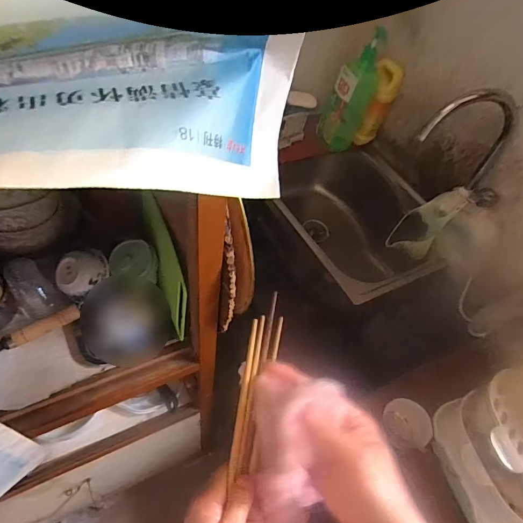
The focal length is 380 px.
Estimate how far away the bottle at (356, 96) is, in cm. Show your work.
Opposite edges: (382, 26), (328, 147)
Physical size: about 34.6 cm
Size in the image = sqrt((382 - 328)^2 + (147 - 26)^2) = 133 px
Depth = focal length * physical size / size in the image = 380 * 34.6 / 133 = 98.9 cm
